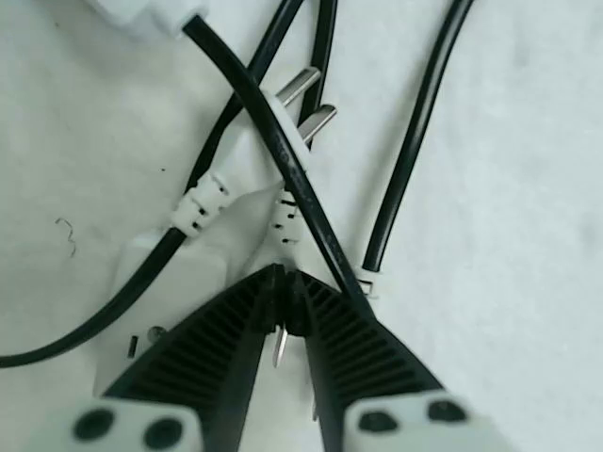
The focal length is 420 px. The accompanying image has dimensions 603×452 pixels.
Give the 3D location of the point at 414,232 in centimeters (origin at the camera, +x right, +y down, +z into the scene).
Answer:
(3.2, 0.2, 13.0)

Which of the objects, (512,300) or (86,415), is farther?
(512,300)

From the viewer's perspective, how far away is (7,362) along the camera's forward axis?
0.130 meters

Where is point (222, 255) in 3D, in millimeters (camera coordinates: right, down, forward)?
(-25, 8, 122)

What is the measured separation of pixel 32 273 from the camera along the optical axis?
0.420 ft

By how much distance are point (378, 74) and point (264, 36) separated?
3.3 cm

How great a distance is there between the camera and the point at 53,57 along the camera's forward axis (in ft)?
0.381

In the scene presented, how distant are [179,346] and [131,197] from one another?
0.054 meters

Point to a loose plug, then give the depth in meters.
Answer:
[246,174], 0.111 meters

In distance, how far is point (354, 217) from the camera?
0.128 meters

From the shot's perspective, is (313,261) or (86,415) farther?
(313,261)

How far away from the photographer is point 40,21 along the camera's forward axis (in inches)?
4.49

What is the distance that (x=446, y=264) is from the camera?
0.434 ft

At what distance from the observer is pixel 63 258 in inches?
5.02

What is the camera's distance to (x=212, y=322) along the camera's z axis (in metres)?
0.100

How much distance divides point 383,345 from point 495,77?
83mm

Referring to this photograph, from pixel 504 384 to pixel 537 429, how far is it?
2.2 centimetres
